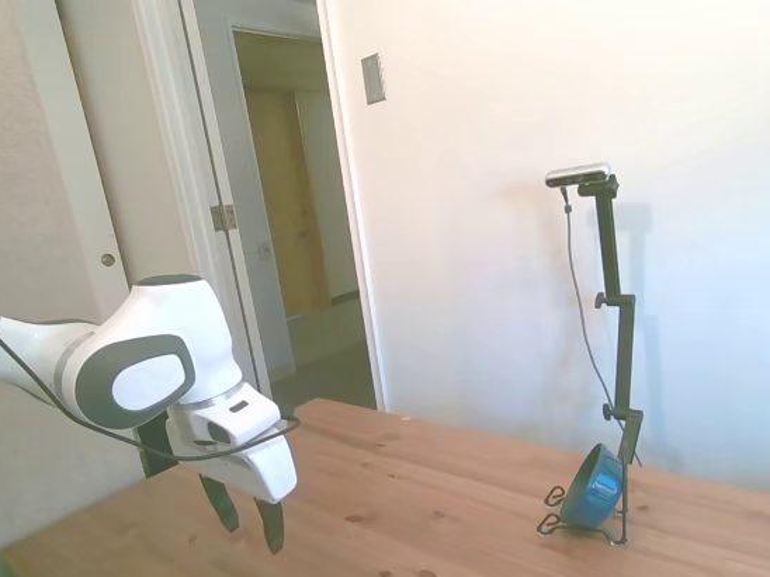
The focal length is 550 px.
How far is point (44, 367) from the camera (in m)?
0.55
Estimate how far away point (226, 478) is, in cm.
65.2
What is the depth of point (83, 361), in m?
0.51
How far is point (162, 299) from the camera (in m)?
0.56
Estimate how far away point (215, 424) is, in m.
0.59
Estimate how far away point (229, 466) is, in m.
0.64
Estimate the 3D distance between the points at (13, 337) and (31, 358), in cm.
2.7
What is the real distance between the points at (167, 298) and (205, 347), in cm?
6.4
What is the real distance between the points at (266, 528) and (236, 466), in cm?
9.0
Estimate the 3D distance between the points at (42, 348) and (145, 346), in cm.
12.7
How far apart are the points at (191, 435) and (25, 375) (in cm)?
17.2
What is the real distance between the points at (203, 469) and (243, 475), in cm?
8.8
